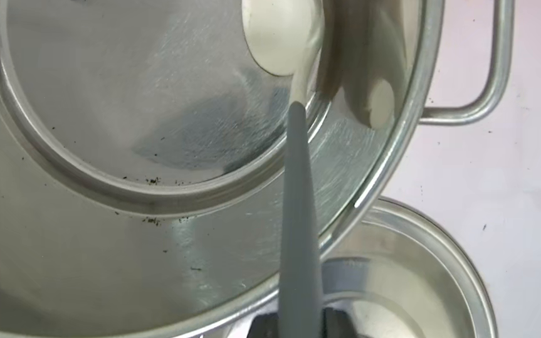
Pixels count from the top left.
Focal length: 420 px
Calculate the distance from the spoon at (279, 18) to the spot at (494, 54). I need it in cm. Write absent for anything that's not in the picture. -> about 14.1 centimeters
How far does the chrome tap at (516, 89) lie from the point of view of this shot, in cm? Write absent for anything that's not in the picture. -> absent
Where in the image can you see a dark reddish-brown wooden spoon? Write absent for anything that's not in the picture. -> absent
